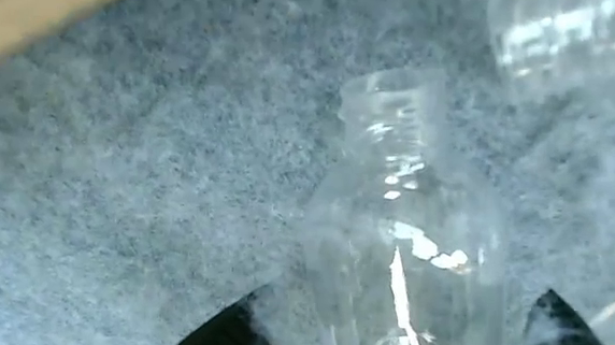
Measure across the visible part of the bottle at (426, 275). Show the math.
Physical size: about 5.2 cm
Edges: (308, 275), (503, 275)
Size in the image = 503 - 308 = 195 px
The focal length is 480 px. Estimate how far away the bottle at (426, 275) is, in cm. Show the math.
Depth = focal length * physical size / size in the image = 480 * 5.2 / 195 = 12.8 cm
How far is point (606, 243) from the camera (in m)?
0.115
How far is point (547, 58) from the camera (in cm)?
9.6
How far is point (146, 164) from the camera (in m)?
0.128
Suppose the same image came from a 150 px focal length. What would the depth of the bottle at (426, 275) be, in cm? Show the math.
Depth = focal length * physical size / size in the image = 150 * 5.2 / 195 = 4.0 cm
